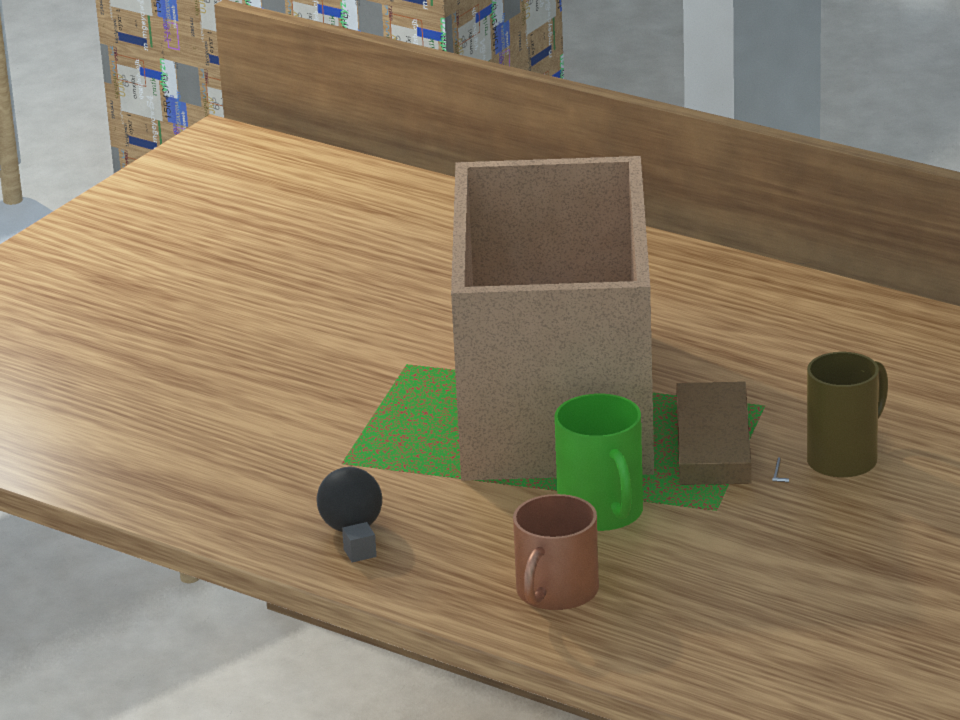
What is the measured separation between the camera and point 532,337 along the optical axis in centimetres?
345.7

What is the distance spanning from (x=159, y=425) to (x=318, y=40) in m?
0.76

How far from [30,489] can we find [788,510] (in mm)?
788

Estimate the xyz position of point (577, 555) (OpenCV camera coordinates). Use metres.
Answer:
(0.094, 0.189, 3.298)

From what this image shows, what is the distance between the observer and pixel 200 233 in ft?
13.32

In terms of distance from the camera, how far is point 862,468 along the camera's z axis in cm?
351.5

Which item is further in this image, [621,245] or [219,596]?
[219,596]

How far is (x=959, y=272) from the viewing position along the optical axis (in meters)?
3.85

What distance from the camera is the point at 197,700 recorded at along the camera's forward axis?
15.028ft

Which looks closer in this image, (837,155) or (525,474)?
(525,474)

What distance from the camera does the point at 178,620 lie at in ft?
15.59

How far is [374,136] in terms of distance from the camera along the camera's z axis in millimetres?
4266

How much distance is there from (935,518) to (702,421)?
280 mm

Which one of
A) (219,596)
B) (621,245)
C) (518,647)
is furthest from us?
(219,596)

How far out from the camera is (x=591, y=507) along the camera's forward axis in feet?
10.92

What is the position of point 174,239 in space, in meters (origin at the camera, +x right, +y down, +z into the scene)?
(-0.362, -0.143, 4.049)

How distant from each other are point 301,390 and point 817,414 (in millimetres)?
586
